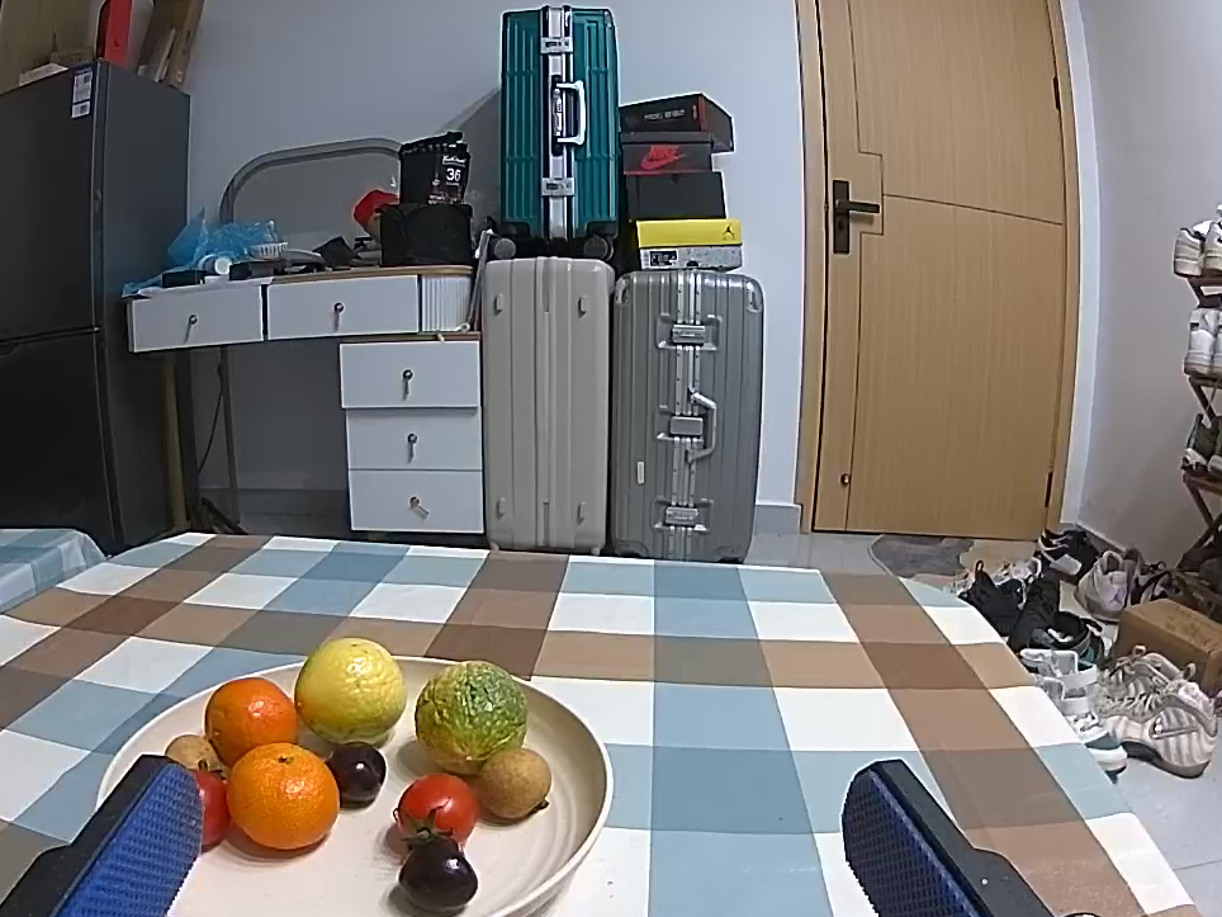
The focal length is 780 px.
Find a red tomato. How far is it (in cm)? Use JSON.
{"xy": [440, 799], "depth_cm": 26.4}
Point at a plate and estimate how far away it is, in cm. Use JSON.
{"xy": [313, 908], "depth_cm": 23.9}
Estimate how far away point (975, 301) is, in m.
2.105
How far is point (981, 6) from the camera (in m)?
1.777
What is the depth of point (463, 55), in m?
2.059
